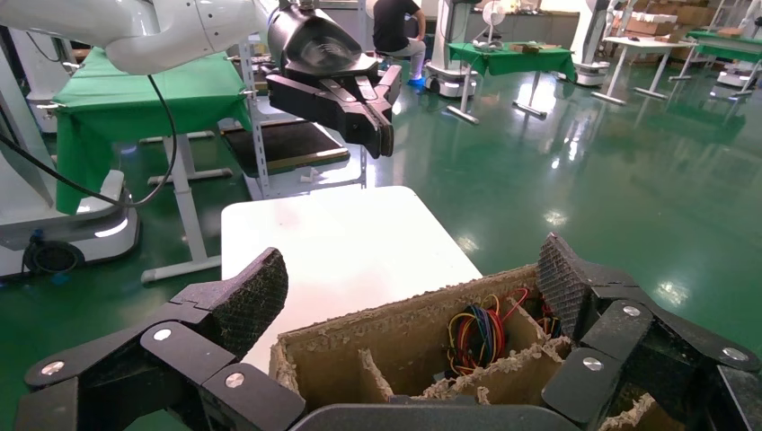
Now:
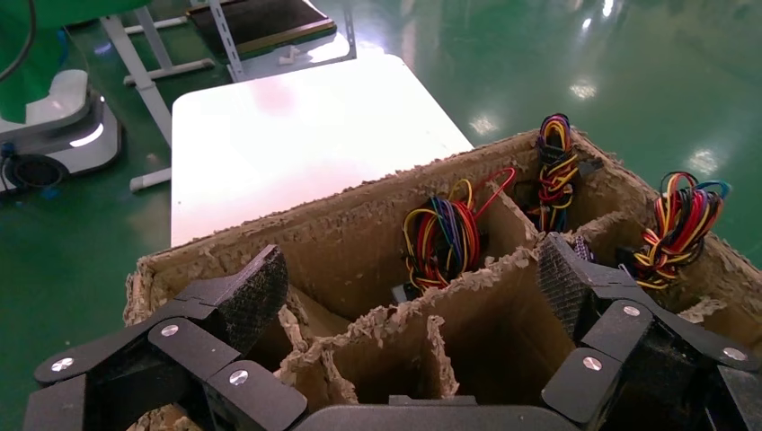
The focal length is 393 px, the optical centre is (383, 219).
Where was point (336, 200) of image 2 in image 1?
[408, 303]
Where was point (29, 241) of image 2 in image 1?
[28, 326]
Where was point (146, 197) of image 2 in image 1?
[152, 289]
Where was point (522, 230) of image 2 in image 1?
[534, 332]
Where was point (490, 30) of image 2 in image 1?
[475, 165]
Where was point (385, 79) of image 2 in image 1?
[402, 206]
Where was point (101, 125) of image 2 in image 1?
[127, 219]
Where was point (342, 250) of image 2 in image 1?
[405, 341]
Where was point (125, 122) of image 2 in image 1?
[144, 217]
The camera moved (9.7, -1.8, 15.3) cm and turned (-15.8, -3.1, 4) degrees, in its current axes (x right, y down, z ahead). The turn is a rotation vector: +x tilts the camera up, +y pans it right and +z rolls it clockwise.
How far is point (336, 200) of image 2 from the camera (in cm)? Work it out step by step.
Same point in image 1: (408, 303)
Lens distortion: small
Without the rotation = (408, 303) rotated by (15.8, 3.1, -4) degrees = (431, 191)
Parallax in x = 431 - 336 = 95 px
Pixels from centre = 431 - 383 = 48 px
Depth = (focal length · move right - pixels from centre · move ahead) / parallax = (393 · 9.7 - 48 · 15.3) / 95 = (3812.1 - 734.4) / 95 = 3077.7 / 95 = 32.4 cm
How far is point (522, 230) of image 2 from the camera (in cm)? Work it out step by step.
Same point in image 1: (534, 332)
Lens distortion: small
Without the rotation = (534, 332) rotated by (15.8, 3.1, -4) degrees = (557, 211)
Parallax in x = 557 - 522 = 35 px
Pixels from centre = 557 - 383 = 174 px
Depth = (focal length · move right - pixels from centre · move ahead) / parallax = (393 · 9.7 - 174 · 15.3) / 35 = (3812.1 - 2662.2) / 35 = 1149.9 / 35 = 32.9 cm
